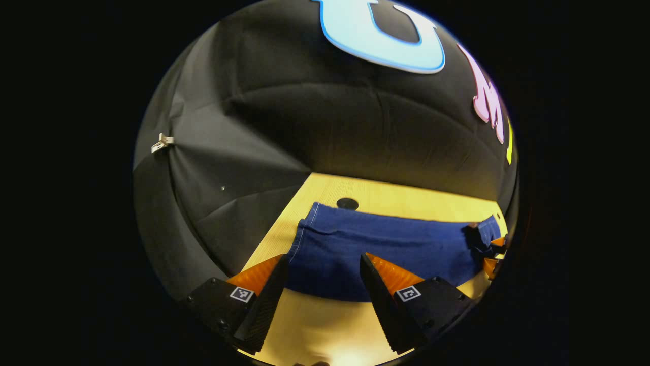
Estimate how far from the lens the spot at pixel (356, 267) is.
Roughly 21.8 centimeters

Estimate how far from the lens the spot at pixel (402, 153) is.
Roughly 33.3 centimeters

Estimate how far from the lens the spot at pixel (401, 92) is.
Roughly 22.8 centimeters

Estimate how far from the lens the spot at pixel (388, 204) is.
Roughly 36.3 centimeters

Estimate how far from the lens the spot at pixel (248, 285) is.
Roughly 8.1 centimeters

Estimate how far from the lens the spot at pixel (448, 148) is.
Roughly 28.6 centimeters

